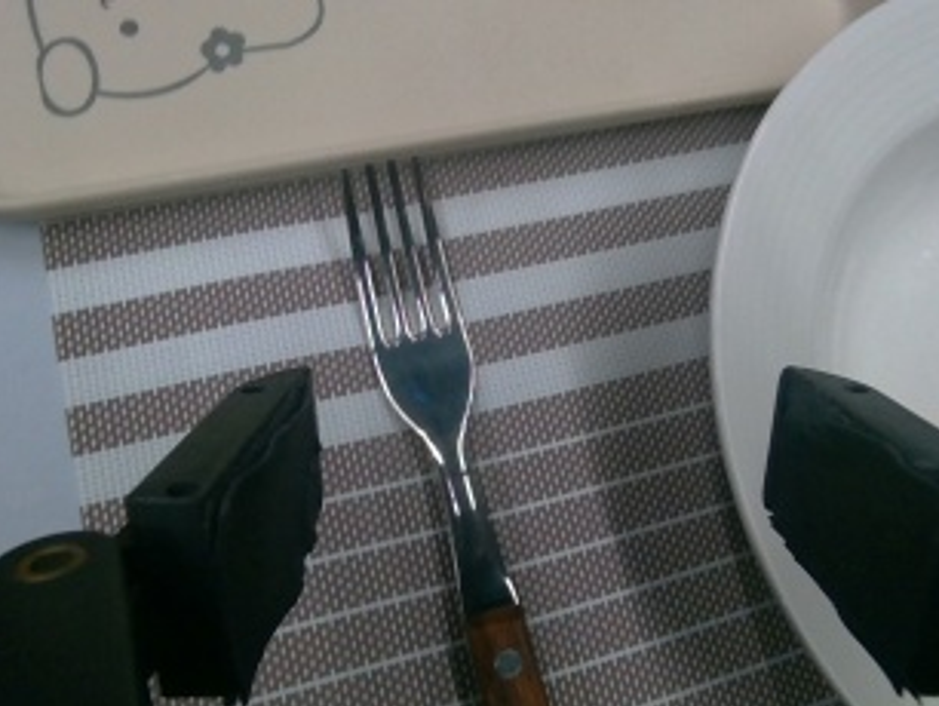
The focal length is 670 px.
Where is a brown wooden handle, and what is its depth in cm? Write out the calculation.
Position in the image: (504, 661)
Edges: (479, 685), (535, 669)
Size in the image = √((535 − 479)² + (685 − 669)²) = 58 px
Actual size ≈ 1.3 cm
Depth = focal length × actual size / size in the image = 670 × 1.3 / 58 = 15.0 cm
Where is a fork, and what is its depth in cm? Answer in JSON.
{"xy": [415, 329], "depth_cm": 16.5}
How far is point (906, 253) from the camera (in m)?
0.18
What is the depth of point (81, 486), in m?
0.15
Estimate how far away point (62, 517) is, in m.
0.15
